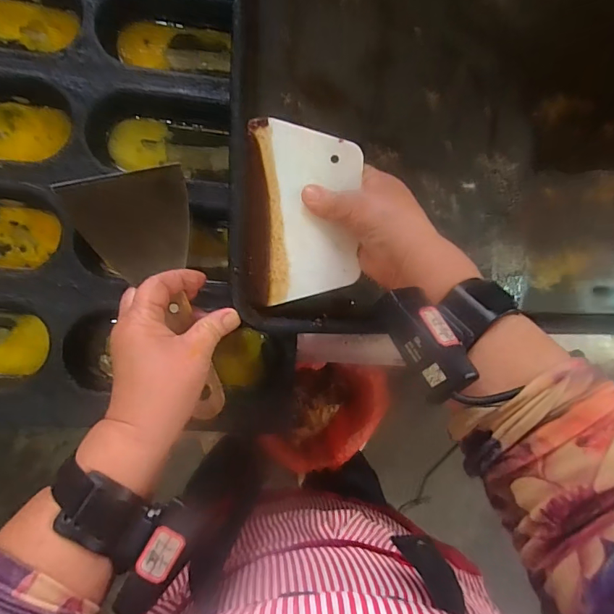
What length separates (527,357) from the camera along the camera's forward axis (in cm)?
26.8

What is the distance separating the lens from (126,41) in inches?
16.59

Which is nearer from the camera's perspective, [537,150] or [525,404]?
[525,404]

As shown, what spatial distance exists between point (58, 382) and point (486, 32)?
0.523 metres

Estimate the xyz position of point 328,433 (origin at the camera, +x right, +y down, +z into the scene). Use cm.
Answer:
(4.6, 27.1, 96.3)

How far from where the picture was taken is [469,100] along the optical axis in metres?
0.449

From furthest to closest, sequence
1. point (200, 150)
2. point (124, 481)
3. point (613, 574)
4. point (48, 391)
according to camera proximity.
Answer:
1. point (200, 150)
2. point (48, 391)
3. point (124, 481)
4. point (613, 574)

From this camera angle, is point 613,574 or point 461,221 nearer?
point 613,574

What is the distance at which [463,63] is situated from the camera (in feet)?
1.464

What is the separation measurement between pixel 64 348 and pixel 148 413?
0.145 meters

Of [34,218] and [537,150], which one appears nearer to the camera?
[34,218]

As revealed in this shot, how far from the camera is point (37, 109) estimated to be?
416 millimetres

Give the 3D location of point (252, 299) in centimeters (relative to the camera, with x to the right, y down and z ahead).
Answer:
(-4.4, -0.6, 36.1)

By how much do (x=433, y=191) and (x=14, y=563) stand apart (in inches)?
16.69

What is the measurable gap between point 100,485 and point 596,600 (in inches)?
10.44

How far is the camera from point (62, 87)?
1.271ft

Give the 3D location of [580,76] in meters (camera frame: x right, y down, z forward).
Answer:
(0.293, -0.247, 0.481)

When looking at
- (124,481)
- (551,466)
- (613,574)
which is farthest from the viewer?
(124,481)

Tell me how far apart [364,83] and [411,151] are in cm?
7.8

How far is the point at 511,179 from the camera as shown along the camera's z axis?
45.8 centimetres

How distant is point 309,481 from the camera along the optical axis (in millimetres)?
1106

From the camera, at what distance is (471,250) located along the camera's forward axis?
44.4 centimetres

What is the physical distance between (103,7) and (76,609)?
46.0 cm
